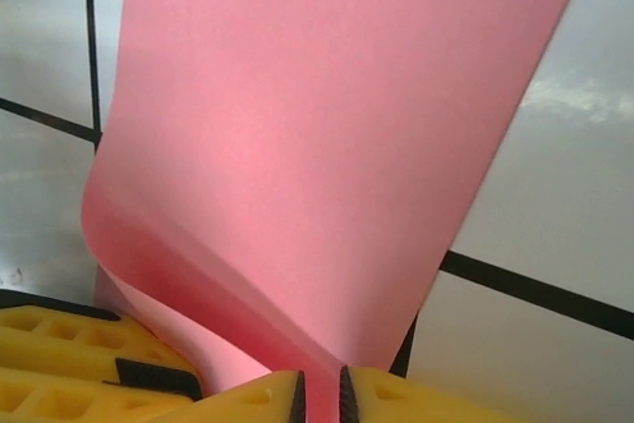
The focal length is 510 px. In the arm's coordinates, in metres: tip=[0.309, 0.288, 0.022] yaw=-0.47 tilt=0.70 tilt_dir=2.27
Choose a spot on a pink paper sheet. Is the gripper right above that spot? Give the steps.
Pink paper sheet: pixel (329, 55)
Spot straight below the gripper: (358, 369)
Gap right in the picture ~ -0.004 m
Gap up in the picture ~ 0.061 m
Picture right, in the arm's axes = (cos(yaw), sin(yaw)) = (cos(-0.47), sin(-0.47)) = (0.892, -0.453)
Picture up, in the arm's axes = (-sin(yaw), cos(yaw)) = (0.453, 0.892)
Move = gap right * picture right + gap up * picture up = -0.004 * (0.892, -0.453) + 0.061 * (0.453, 0.892) = (0.024, 0.056) m
Target = tip + move = (0.309, 0.288) + (0.024, 0.056) = (0.333, 0.344) m
Length of the move = sqrt(0.024**2 + 0.056**2) = 0.061 m
Lined up (within 0.02 m)? 0.061 >= 0.02, so no
